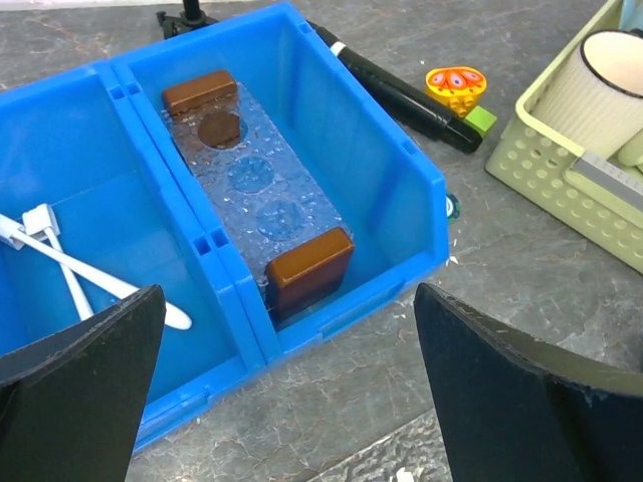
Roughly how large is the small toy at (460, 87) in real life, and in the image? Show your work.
Real size ≈ 5.5 cm
Edge pixels: (434, 69), (478, 100)
Apparent size = sqrt((478 - 434)^2 + (100 - 69)^2) = 54 px
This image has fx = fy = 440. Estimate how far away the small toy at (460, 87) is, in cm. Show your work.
Distance = focal length * real size / apparent size = 440 * 5.5 / 54 = 44.8 cm
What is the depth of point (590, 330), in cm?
35.3
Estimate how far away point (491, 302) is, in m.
0.360
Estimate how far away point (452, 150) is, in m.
0.434
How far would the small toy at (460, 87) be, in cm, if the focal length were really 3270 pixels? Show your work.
Distance = focal length * real size / apparent size = 3270 * 5.5 / 54 = 333.1 cm
